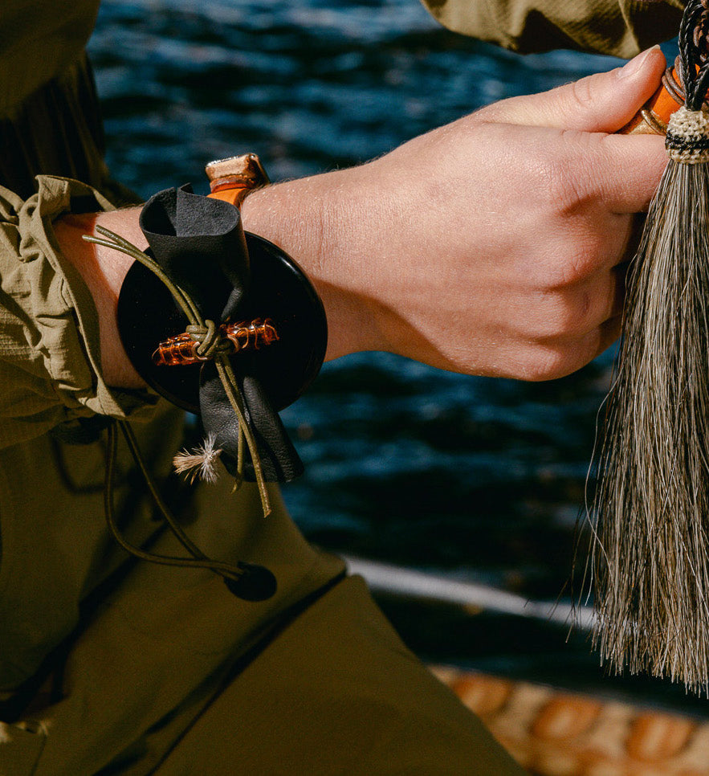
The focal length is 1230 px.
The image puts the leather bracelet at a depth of 39 centimeters.
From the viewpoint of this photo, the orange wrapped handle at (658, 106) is 38 centimeters away.
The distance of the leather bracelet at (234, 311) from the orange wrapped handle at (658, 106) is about 15 centimeters.
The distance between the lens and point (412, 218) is 40 centimeters.
